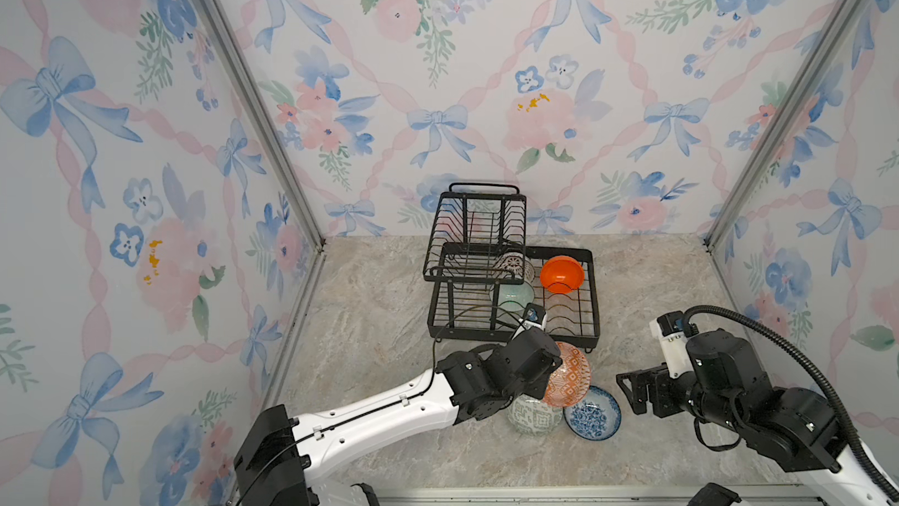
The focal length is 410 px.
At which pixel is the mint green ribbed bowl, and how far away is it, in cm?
(513, 298), 106.4 cm
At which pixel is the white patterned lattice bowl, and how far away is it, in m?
(509, 270), 0.805 m
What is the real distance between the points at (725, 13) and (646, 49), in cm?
15.3
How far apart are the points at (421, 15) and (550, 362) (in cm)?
72.0
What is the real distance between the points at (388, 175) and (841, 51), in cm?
102.2
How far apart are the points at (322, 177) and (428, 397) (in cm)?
81.8
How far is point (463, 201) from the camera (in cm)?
101.2
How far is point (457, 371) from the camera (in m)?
0.528
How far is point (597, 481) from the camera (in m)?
0.817
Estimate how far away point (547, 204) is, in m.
1.181
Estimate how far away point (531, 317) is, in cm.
65.3
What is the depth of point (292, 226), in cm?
113.7
